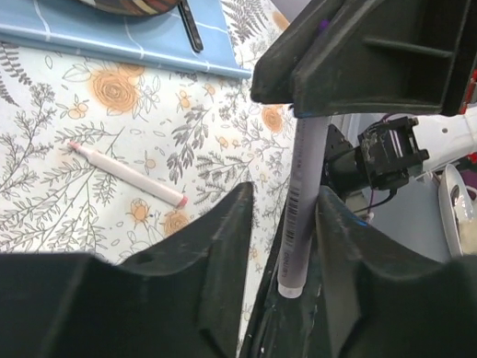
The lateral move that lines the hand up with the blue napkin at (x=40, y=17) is 207 mm left.
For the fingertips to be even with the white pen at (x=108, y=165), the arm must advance 100 mm.
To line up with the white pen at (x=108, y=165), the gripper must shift left.
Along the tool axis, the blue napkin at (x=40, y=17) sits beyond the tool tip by 194 mm.
